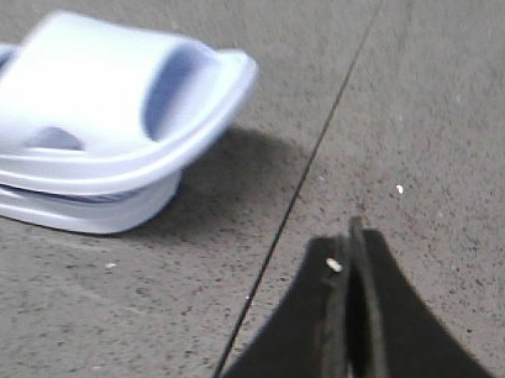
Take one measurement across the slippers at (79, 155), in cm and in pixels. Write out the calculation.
Actual size ≈ 12.0 cm
Edges: (64, 230), (108, 22)
Size in the image = √((108 − 64)² + (230 − 22)²) = 213 px
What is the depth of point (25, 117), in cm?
30.8
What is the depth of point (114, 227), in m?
0.348
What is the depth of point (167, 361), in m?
0.305
